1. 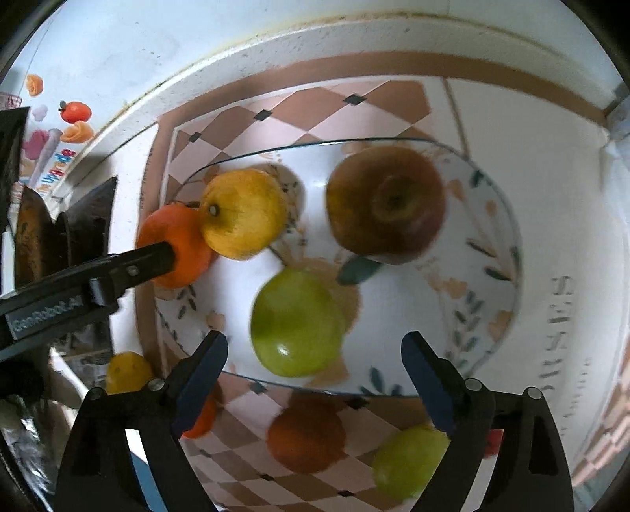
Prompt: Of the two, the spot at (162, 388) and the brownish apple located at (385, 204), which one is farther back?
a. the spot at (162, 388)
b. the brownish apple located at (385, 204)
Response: b

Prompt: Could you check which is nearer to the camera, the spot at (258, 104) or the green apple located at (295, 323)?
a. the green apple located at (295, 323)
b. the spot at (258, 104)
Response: a

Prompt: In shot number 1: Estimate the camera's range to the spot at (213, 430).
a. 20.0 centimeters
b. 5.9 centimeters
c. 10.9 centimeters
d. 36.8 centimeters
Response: a

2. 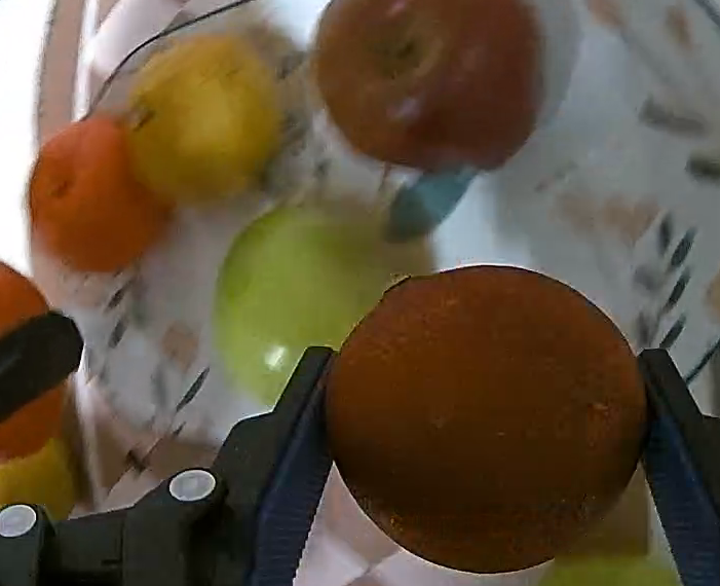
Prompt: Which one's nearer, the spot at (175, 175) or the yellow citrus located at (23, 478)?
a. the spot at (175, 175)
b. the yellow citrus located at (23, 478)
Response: a

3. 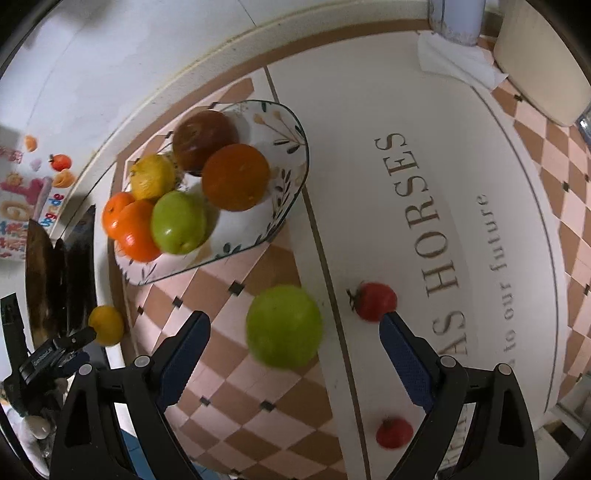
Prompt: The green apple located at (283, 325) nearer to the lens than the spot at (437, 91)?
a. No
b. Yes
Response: b

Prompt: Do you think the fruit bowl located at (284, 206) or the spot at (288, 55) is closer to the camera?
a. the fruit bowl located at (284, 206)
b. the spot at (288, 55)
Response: a

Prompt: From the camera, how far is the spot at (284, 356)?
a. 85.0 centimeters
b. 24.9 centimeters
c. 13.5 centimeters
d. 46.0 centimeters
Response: c

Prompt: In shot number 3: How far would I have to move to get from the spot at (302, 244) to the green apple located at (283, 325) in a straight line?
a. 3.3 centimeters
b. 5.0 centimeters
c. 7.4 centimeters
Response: c

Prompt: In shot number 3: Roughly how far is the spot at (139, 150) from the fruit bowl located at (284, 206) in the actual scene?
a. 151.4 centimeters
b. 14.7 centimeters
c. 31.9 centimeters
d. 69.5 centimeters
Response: c

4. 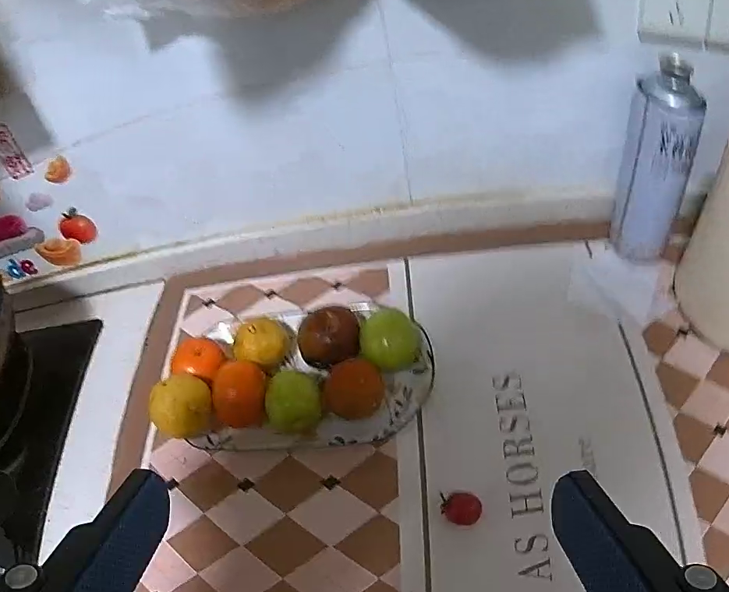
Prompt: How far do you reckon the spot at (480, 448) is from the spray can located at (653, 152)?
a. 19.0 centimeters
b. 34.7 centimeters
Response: b

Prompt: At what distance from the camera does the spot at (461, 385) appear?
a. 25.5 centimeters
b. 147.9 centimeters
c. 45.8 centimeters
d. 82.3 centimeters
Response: c

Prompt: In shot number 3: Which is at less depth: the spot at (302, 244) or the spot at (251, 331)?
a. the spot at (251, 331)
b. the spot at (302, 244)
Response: a

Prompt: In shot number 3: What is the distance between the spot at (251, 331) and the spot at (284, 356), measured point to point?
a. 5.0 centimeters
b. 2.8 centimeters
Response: b

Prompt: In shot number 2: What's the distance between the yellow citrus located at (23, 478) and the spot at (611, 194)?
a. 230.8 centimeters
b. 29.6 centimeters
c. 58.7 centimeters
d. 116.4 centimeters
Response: b

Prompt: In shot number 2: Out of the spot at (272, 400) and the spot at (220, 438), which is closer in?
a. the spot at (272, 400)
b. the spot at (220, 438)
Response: a

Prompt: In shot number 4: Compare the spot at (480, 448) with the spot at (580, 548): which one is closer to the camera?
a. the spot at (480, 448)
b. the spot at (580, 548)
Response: b

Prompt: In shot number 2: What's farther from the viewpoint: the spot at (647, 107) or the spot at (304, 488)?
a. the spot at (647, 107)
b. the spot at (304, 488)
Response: a

